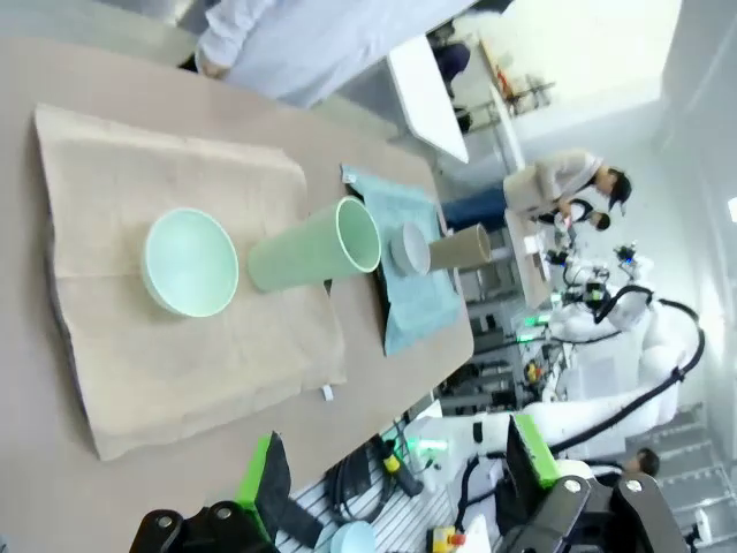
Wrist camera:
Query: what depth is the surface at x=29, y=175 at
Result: 30.2 cm
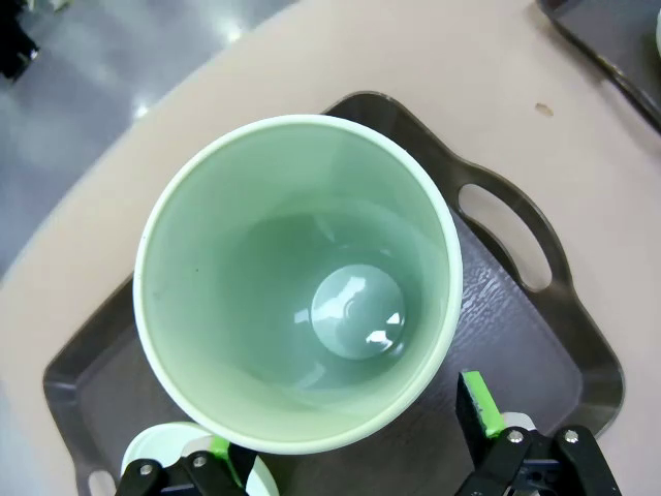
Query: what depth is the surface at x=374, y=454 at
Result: 22.0 cm
